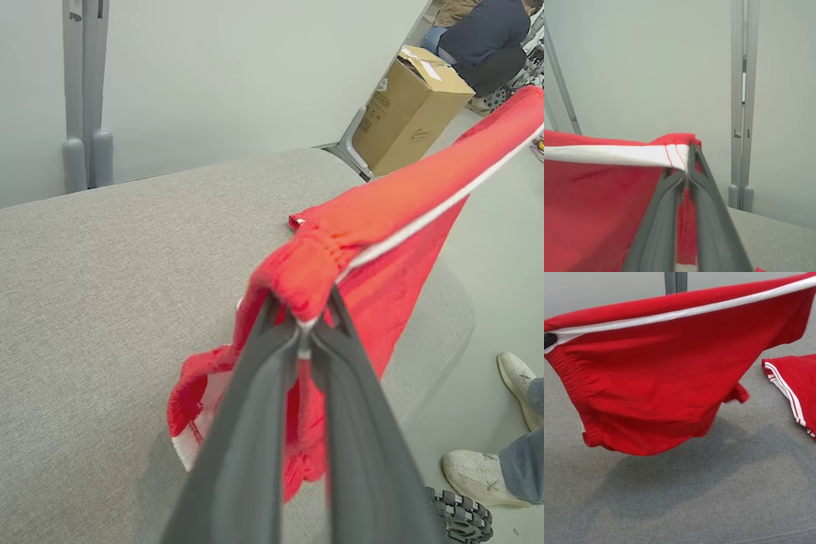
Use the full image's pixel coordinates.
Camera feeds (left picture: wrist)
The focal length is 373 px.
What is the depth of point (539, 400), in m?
0.953
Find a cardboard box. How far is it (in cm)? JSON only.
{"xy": [410, 113], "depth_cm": 119.3}
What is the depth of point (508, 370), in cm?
106.3
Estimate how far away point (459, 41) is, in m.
2.046
